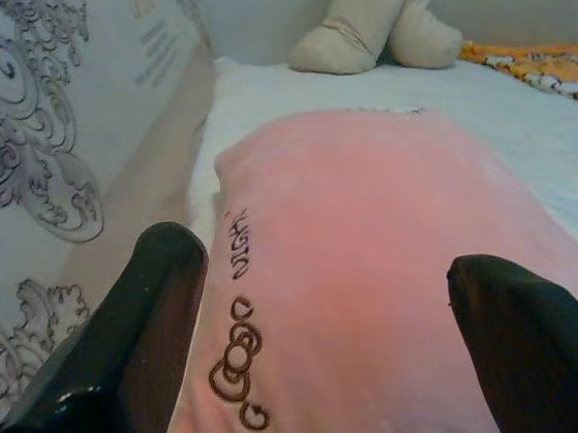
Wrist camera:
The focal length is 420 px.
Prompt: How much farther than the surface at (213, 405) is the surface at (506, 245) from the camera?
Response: 0.052 metres

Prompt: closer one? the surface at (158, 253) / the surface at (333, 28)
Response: the surface at (158, 253)

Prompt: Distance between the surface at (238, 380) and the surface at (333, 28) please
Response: 1.171 metres

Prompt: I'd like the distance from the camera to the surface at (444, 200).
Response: 0.260 metres

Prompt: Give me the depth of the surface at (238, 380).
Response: 0.180 metres

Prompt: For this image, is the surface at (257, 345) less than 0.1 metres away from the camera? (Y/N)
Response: N

